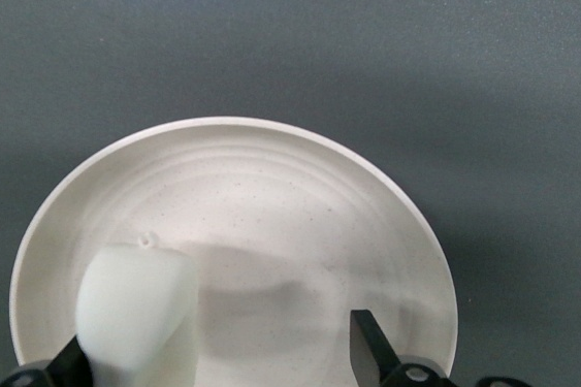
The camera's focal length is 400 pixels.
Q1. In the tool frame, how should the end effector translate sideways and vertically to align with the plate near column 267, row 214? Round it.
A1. right: 1 cm and up: 5 cm

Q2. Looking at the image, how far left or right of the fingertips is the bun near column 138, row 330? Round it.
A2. left: 3 cm

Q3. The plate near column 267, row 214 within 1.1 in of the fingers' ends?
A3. no

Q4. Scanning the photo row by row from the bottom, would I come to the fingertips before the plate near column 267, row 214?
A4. yes

